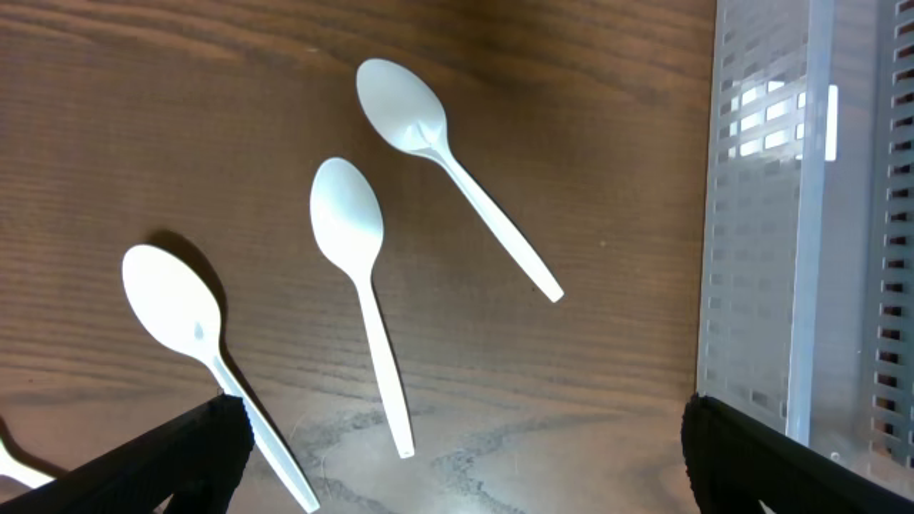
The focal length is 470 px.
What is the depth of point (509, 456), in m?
0.263
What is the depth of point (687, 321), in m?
0.271
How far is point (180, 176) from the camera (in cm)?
24.5
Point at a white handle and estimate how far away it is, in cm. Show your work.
Location: (382, 354)
Opposite edges: (363, 280), (408, 457)
Size in pixels = √((408 − 363)² + (457 − 280)²) = 183 px
True size ≈ 10.2 cm
Depth = focal length × true size ÷ size in pixels = 470 × 10.2 ÷ 183 = 26.2 cm
